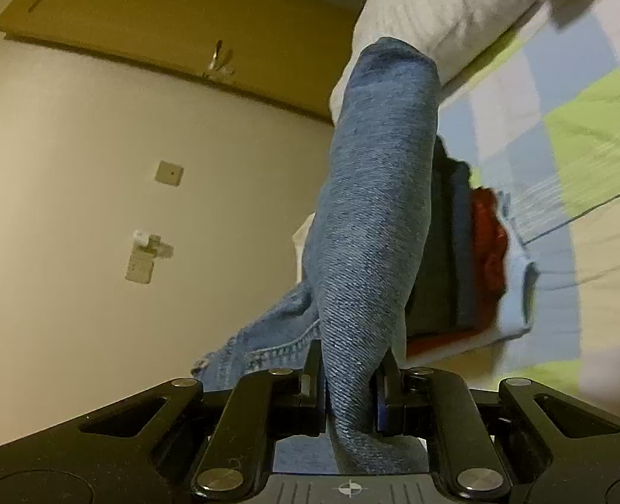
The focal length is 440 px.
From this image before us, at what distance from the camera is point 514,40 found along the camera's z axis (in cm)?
62.6

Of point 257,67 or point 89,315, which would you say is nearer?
point 89,315

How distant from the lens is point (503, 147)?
24.18 inches

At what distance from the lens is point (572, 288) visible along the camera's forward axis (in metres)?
0.439

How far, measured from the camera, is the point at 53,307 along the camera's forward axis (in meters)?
1.331

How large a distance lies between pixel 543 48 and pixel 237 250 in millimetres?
1278

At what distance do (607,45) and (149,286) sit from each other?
1459 millimetres

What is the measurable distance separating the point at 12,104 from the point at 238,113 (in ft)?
3.350

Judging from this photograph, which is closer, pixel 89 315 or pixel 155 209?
pixel 89 315

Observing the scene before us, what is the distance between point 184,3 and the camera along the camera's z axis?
6.118 feet

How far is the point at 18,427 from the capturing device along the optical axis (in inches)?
45.02

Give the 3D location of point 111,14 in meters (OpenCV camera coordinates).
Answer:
(-0.950, -1.089, 1.703)

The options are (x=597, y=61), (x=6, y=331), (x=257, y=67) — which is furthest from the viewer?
(x=257, y=67)

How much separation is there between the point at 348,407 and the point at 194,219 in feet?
5.214

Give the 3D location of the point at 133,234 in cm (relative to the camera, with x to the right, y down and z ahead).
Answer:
(-64.2, -6.1, 152.0)

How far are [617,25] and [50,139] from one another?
1.814 metres

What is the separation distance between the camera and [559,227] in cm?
48.1

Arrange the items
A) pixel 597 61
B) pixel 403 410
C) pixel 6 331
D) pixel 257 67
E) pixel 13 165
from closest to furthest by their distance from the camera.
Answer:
pixel 403 410 < pixel 597 61 < pixel 6 331 < pixel 13 165 < pixel 257 67

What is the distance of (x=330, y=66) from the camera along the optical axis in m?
2.003

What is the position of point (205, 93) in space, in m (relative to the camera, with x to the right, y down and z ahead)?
(-0.467, -0.690, 1.837)

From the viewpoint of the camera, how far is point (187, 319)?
1.483 m

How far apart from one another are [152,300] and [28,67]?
122.4 centimetres

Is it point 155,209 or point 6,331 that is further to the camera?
point 155,209
